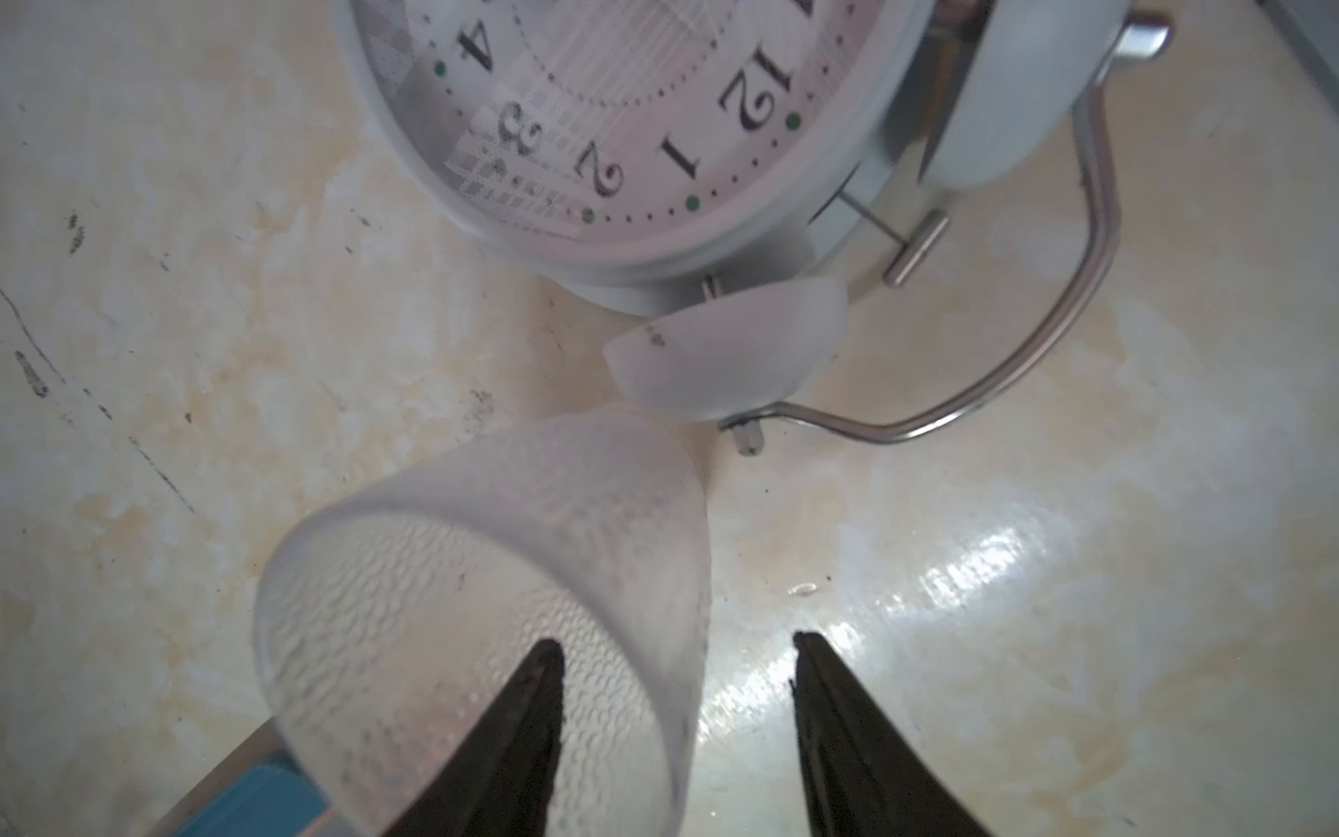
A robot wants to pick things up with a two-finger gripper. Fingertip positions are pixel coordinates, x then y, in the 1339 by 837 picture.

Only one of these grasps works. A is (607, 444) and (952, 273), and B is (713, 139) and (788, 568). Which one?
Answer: A

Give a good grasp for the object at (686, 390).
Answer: [[593, 437], [954, 233]]

